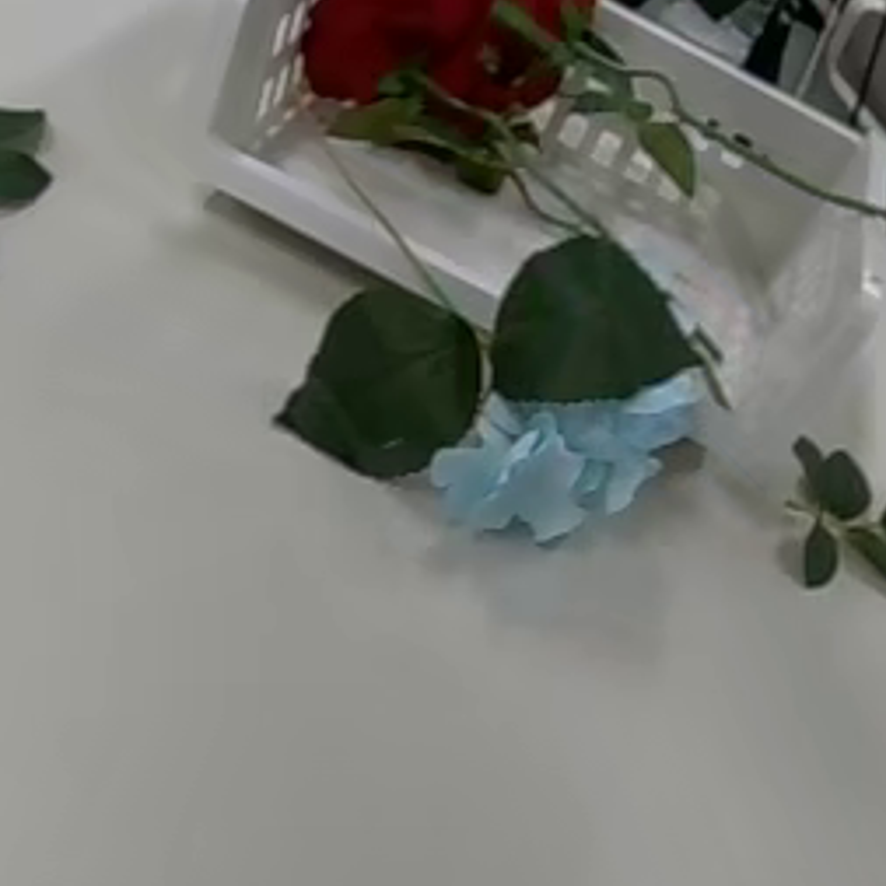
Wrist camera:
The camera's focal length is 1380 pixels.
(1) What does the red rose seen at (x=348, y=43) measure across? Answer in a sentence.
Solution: The width of the red rose seen at (x=348, y=43) is 5.4 cm.
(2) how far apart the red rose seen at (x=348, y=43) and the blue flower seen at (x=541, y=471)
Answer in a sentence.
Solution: The actual distance between the red rose seen at (x=348, y=43) and the blue flower seen at (x=541, y=471) is close to 31.9 cm.
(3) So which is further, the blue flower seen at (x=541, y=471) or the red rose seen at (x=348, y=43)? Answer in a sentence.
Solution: As for the blue flower seen at (x=541, y=471) and the red rose seen at (x=348, y=43), the farther away is the red rose.
